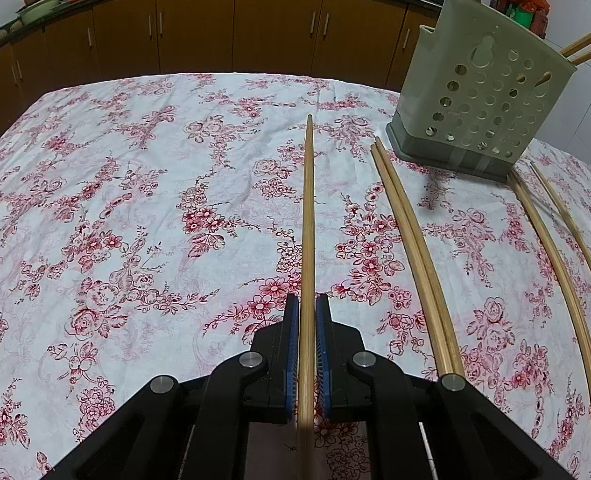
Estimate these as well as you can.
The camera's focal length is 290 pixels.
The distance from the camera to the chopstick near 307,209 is 6.7 in.
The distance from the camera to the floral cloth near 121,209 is 6.2 in.
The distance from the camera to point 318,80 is 11.8 in.
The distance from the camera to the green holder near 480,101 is 6.6 in.
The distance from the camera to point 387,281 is 5.8 in.
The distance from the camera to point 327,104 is 10.4 in.
